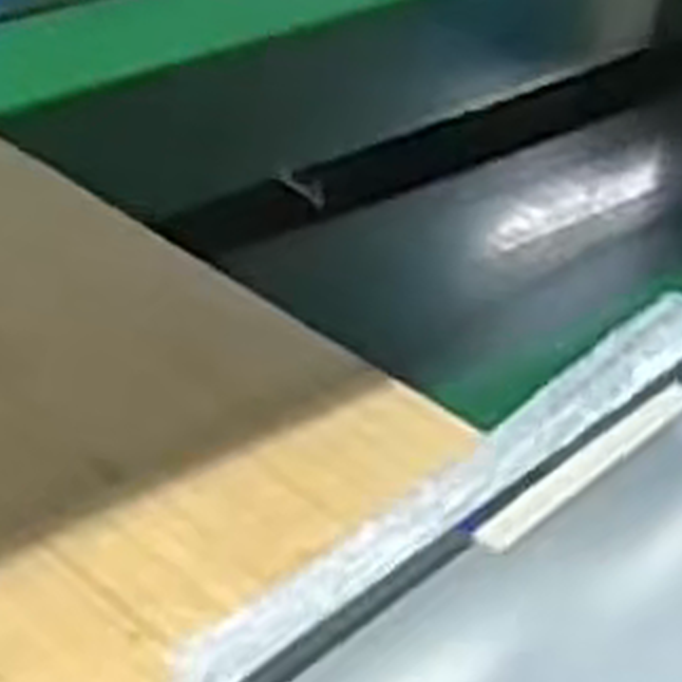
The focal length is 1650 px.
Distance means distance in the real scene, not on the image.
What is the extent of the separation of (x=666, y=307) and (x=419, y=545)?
168 millimetres

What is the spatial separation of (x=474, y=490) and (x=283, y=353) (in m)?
0.30

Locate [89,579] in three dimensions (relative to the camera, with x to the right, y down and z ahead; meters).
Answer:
(-0.100, 0.095, 0.649)

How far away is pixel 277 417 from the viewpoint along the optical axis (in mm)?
743

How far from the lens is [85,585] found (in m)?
0.65

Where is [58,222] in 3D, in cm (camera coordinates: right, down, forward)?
(-14.9, -6.2, 87.1)

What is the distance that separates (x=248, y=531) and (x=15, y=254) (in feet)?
0.78

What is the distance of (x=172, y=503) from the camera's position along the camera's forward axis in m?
0.69

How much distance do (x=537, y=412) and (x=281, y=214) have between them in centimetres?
45.1

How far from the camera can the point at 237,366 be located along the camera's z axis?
77.3cm

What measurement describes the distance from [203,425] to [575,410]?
0.24 meters

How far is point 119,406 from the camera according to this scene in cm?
74.4

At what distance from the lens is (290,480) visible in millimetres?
708

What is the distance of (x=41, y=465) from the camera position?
2.315ft

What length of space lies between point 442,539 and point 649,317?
15.6cm

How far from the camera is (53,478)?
2.300ft

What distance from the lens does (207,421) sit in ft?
2.42

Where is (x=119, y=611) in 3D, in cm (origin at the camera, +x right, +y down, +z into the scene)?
(-8.6, 10.5, 63.6)
